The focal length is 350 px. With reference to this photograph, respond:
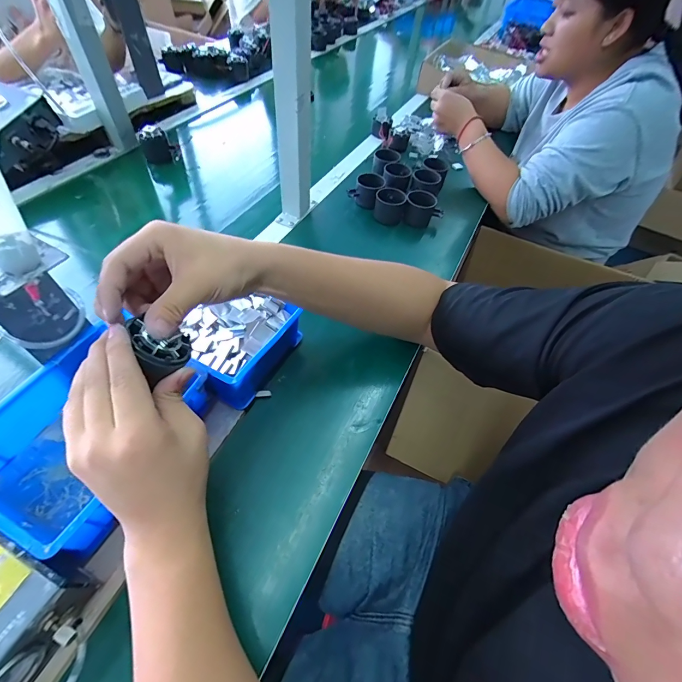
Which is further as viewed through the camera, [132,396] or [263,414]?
[263,414]

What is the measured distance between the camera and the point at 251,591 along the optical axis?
320 millimetres

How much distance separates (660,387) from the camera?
22.0 centimetres

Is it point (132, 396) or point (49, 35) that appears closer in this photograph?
point (132, 396)

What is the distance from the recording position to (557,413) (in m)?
0.279

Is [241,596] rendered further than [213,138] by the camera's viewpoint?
No

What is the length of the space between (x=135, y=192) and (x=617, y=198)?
3.485 feet

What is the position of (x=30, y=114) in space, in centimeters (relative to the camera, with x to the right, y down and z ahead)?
(-56.0, -40.9, 63.6)

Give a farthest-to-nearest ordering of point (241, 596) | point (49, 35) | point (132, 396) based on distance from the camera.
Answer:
point (49, 35), point (241, 596), point (132, 396)

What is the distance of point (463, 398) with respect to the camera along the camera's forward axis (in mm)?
543

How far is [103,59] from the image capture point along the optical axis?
0.646 metres

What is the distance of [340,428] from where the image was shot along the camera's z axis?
1.418 ft

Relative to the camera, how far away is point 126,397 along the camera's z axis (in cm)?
24.3

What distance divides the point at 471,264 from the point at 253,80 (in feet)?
2.660

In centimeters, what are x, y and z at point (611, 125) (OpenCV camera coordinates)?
(46.4, -37.0, 60.5)

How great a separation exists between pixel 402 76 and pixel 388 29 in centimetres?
65.7

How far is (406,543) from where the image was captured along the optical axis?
475 millimetres

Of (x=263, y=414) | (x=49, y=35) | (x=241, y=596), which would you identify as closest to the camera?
(x=241, y=596)

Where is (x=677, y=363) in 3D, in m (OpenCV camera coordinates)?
(0.207, 0.014, 0.217)

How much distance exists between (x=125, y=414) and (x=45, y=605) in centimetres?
16.4

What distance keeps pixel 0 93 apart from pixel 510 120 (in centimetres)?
111.2

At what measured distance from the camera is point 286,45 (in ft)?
1.519

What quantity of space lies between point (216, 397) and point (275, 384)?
0.073 meters
